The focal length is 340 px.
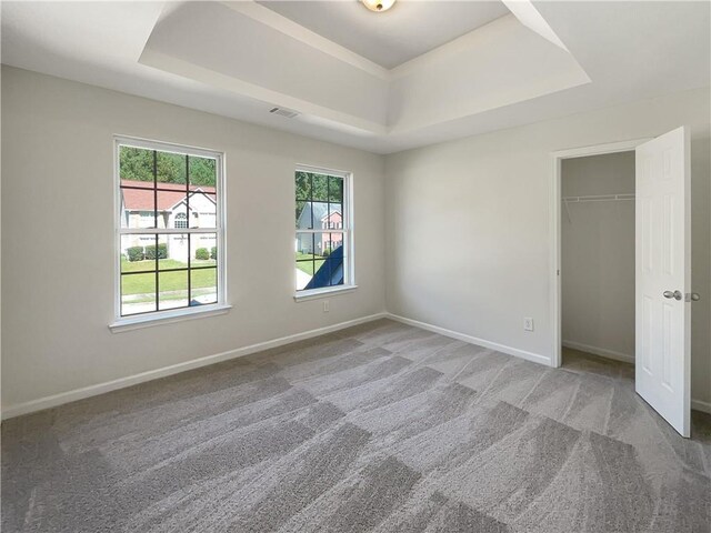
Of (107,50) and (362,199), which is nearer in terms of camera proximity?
(107,50)

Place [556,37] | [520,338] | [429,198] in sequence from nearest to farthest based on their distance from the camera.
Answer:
[556,37] → [520,338] → [429,198]

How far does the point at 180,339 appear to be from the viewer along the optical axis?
10.3 ft

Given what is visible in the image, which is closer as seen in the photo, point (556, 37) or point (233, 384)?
point (556, 37)

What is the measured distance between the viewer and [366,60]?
10.5 feet

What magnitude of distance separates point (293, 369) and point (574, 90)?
331cm

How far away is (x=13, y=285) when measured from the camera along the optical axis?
2.36 metres

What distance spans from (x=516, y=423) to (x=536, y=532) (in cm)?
91

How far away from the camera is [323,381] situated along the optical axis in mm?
2988

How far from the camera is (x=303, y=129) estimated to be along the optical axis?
3.67 meters

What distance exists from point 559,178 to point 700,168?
964mm

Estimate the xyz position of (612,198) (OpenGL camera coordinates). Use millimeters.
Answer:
(2637, 701, -3475)

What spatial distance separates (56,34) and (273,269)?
7.95ft

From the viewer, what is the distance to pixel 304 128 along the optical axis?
363cm

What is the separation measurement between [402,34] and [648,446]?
3389 millimetres

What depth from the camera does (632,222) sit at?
11.1 ft

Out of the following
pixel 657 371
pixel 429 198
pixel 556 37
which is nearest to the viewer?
pixel 556 37

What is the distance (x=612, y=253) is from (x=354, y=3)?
3.39 m

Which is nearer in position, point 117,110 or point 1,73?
point 1,73

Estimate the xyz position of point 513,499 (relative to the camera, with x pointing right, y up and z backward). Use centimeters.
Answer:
(78, -115, -167)

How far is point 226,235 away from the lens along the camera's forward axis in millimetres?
3395

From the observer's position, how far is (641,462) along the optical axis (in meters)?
1.91

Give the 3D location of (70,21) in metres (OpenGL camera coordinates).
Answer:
(-1.54, 1.32, -1.83)
